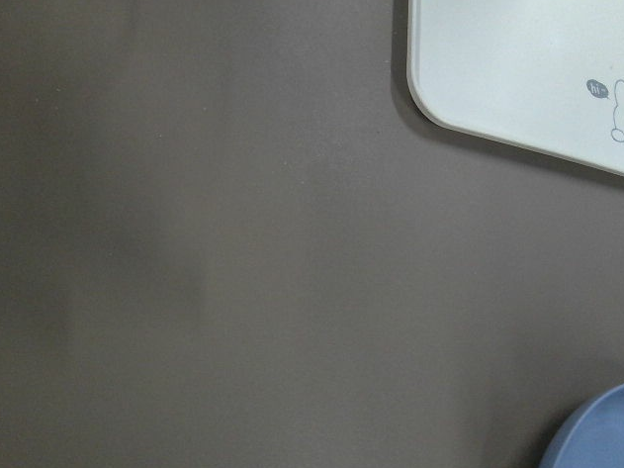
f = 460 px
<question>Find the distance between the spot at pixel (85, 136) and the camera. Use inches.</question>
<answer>About 9.3 in</answer>
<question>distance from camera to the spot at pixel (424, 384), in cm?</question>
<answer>About 29.0 cm</answer>
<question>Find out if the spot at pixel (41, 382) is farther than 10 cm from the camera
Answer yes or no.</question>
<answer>Yes</answer>
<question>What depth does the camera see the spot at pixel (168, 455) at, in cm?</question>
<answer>About 22.8 cm</answer>
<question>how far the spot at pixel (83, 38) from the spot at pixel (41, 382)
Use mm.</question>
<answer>About 175 mm</answer>
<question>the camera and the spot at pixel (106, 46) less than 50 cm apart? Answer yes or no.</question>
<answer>Yes</answer>
